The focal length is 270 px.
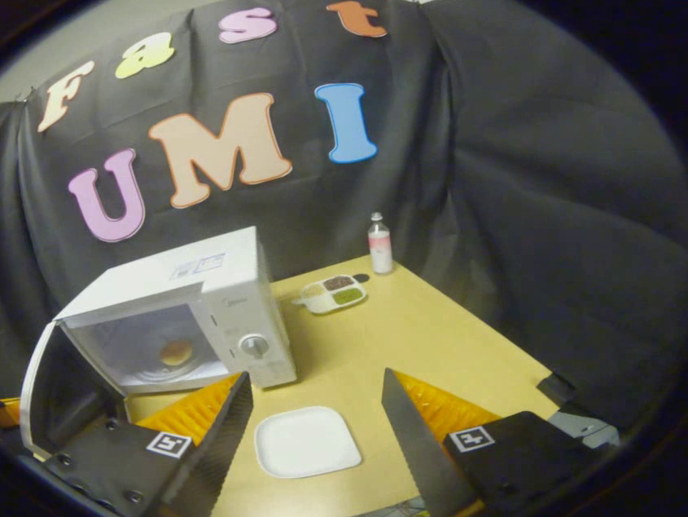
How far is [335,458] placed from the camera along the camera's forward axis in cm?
24.9

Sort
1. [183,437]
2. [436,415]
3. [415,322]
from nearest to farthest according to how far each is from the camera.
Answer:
[183,437] → [436,415] → [415,322]

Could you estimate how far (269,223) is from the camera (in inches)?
28.05

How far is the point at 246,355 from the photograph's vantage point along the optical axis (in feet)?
1.13

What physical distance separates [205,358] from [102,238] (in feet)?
1.87

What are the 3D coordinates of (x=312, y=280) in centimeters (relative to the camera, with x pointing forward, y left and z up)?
(75.7, 9.3, -7.5)

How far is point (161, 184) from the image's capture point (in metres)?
0.56

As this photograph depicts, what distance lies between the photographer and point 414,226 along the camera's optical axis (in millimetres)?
863

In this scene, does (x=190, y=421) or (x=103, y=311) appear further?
(x=103, y=311)

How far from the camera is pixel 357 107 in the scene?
665 millimetres

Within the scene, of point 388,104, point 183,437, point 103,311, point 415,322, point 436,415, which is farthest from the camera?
point 388,104

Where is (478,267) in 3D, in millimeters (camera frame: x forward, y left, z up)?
(859, -494, -34)

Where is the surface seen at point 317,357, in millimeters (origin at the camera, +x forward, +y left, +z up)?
(463, 46, -215)

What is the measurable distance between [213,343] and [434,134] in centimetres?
92.3

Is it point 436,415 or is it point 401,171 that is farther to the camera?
point 401,171

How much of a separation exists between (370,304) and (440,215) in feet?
1.62

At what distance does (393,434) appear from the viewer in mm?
280

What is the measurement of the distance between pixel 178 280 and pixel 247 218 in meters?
0.40

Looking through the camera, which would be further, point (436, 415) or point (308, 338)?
point (308, 338)

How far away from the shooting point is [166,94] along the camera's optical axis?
0.46 m

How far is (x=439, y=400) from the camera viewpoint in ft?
0.33

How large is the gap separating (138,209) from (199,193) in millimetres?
205

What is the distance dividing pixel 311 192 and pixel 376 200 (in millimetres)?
205
